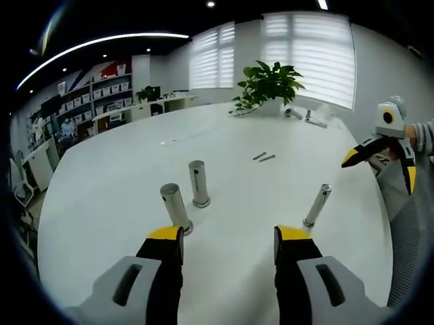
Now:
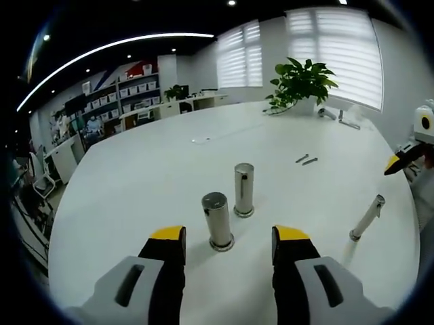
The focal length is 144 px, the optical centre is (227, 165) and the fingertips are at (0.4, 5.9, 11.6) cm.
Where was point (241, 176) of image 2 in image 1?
[193, 171]
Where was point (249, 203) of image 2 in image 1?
[205, 195]
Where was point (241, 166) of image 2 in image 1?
[194, 162]
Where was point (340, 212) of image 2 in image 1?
[294, 203]
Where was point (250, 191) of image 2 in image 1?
[203, 184]
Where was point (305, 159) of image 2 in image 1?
[262, 156]
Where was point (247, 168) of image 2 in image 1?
[198, 163]
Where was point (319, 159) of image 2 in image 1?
[277, 156]
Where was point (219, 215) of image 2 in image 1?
[172, 201]
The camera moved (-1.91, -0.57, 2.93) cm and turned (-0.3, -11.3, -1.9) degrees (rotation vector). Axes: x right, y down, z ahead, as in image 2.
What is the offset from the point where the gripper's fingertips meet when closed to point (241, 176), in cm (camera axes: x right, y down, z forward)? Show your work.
Same point in image 1: (193, 171)
Lens distortion: small
Without the rotation = (193, 171) rotated by (0.3, 11.3, 1.9) degrees = (222, 169)
Shift in x = 222 - 241 = -19 px
Pixels from centre = 222 - 227 = -5 px
Depth = (focal length * move right - pixels from centre * move ahead) / shift = (144 * (-1.91) - (-5) * 2.93) / (-19) = (-275.04 - (-14.65)) / (-19) = -260.39 / (-19) = 13.7 cm
Right of the camera = (x - centre x) * depth / focal length = (241 - 227) * 13.7 / 144 = 1.3 cm
Down from the camera = (y - centre y) * depth / focal length = (176 - 165) * 13.7 / 144 = 1.0 cm
Offset = (right, down, depth) - fingertips = (1.3, 1.0, 13.7) - (0.4, 5.9, 11.6) = (0.9, -4.9, 2.1) cm
Between the fingers? no
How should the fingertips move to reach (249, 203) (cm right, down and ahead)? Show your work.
Same point in image 1: (205, 195)
Lens distortion: too large to triangulate
Estimated depth ~ 16.3 cm
Right of the camera ~ 2.7 cm
Down from the camera ~ 4.5 cm
Offset = (right, down, depth) - fingertips = (2.7, 4.5, 16.3) - (0.4, 5.9, 11.6) = (2.3, -1.4, 4.7) cm
Between the fingers? no
